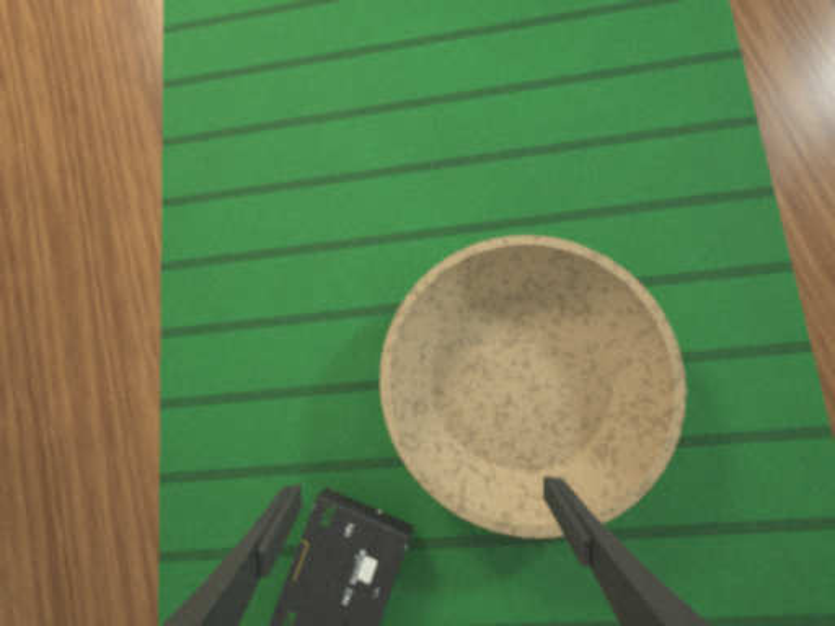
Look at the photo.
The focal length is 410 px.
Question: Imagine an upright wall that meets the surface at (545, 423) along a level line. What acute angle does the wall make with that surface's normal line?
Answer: roughly 0 degrees

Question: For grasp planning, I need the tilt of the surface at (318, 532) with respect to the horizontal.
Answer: roughly 0 degrees

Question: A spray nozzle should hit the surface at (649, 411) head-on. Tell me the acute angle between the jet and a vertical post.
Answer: roughly 53 degrees

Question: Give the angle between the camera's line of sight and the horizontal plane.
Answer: roughly 80 degrees

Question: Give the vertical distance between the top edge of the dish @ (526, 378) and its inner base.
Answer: roughly 0.02 meters

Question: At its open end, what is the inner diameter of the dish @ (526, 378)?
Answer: roughly 0.10 meters

